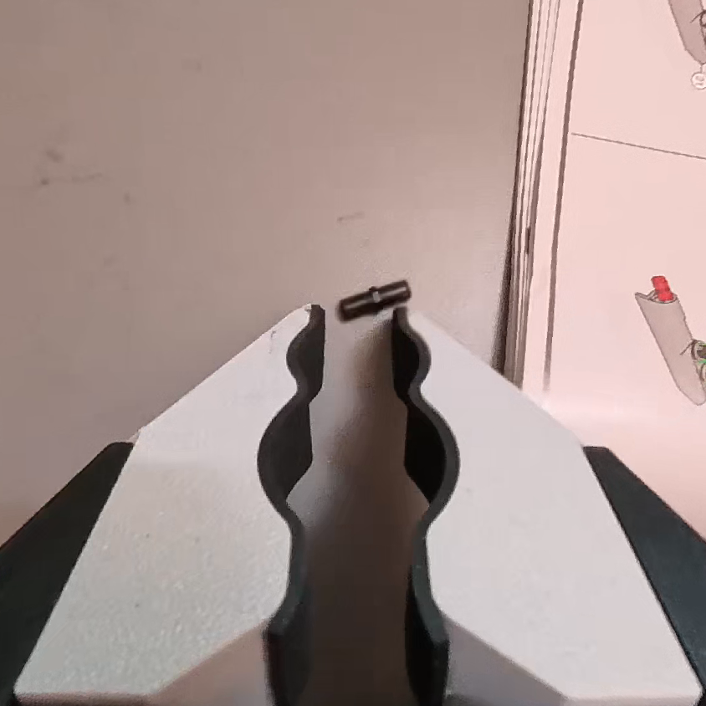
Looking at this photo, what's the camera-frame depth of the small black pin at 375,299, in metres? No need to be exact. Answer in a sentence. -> Along the camera's viewing axis, the small black pin at 375,299 is 0.16 metres out.
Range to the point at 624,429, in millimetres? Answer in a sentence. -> The depth of the point at 624,429 is 140 millimetres.
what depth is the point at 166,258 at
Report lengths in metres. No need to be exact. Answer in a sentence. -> The point at 166,258 lies at roughly 0.16 metres from the camera.
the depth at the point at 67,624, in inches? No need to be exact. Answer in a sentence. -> Relative to the camera, the point at 67,624 sits at a depth of 3 inches.
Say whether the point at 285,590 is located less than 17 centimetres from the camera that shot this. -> yes
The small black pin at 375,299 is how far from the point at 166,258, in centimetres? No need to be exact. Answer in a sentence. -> A straight line from the point at 166,258 to the small black pin at 375,299 would be 5 centimetres long.
